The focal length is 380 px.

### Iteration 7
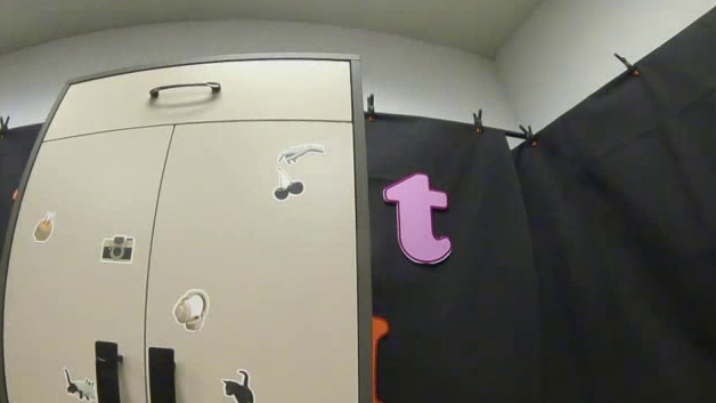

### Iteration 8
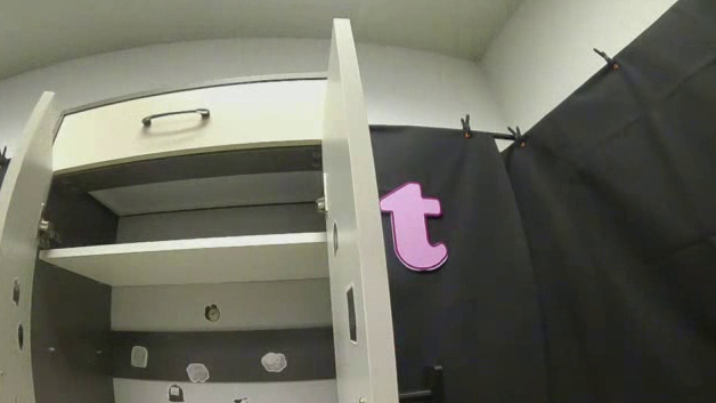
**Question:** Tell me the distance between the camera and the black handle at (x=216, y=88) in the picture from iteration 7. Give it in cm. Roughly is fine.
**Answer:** 53 centimetres

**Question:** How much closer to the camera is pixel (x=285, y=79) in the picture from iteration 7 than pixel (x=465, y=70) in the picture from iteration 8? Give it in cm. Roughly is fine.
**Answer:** 194 centimetres

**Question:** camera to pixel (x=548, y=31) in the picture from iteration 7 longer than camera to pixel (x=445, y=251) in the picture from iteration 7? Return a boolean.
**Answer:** True

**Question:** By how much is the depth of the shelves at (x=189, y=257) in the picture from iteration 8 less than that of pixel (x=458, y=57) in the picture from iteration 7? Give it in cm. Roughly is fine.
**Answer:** 194 centimetres

